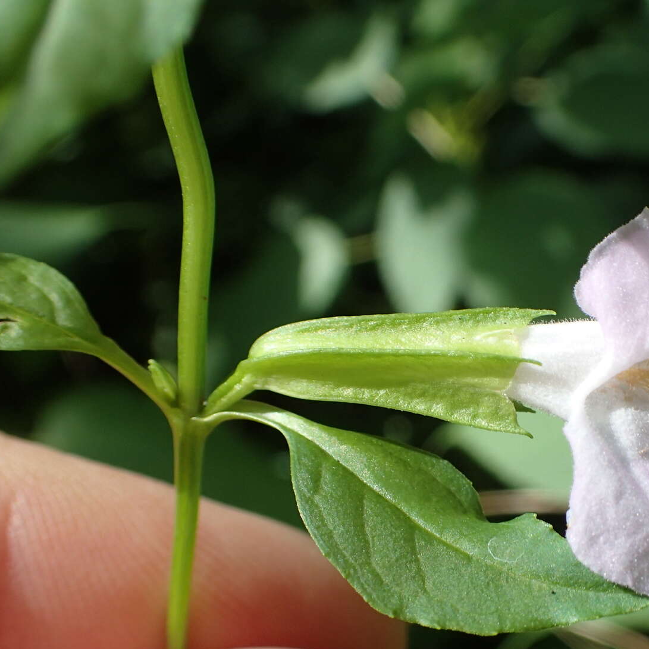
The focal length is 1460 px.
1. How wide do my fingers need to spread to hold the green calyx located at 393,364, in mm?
Around 5 millimeters, I'd say.
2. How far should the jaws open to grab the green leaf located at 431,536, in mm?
The green leaf located at 431,536: about 8 millimeters.
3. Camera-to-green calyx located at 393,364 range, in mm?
78 millimeters or so.
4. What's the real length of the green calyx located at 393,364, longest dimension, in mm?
Approximately 15 millimeters.
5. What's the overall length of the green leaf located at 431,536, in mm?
around 25 millimeters
